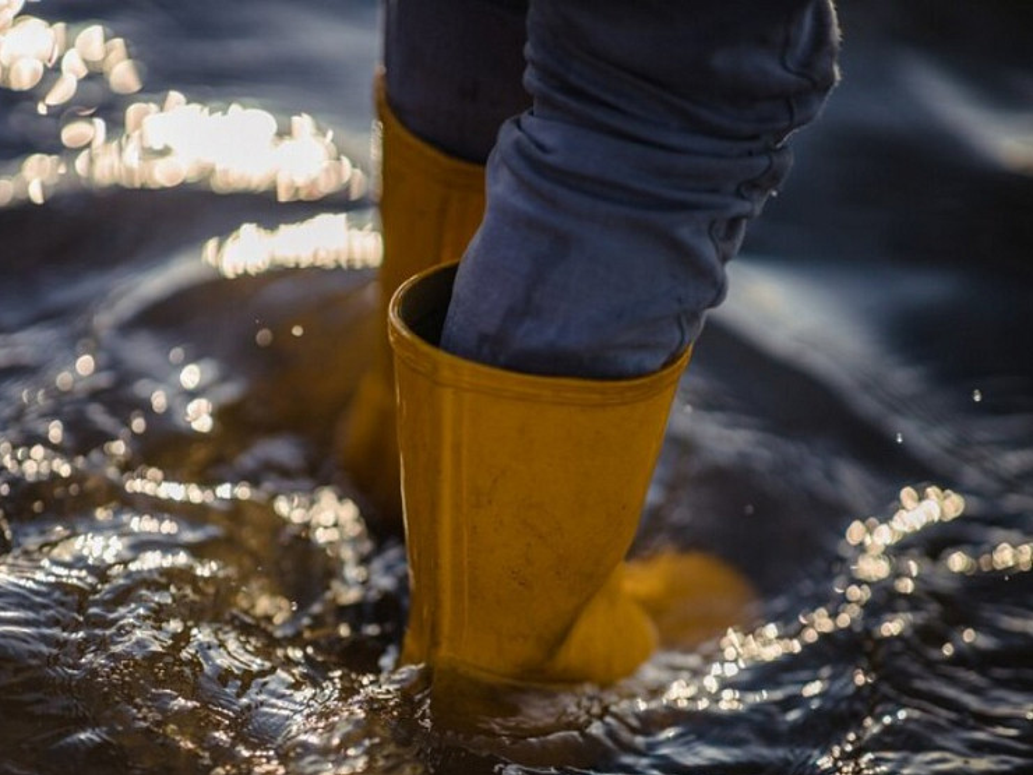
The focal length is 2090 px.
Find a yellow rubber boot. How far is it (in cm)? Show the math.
Pixel: (412, 247)
Edge pixels: (374, 507), (433, 147)
Size in pixels = √((433 − 374)² + (507 − 147)²) = 365 px
Physical size ≈ 19.0 cm
Distance from the camera = focal length × physical size ÷ size in pixels = 2090 × 19.0 ÷ 365 = 108.8 cm
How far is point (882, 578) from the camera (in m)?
1.15
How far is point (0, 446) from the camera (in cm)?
112.8
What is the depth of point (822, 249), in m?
1.46
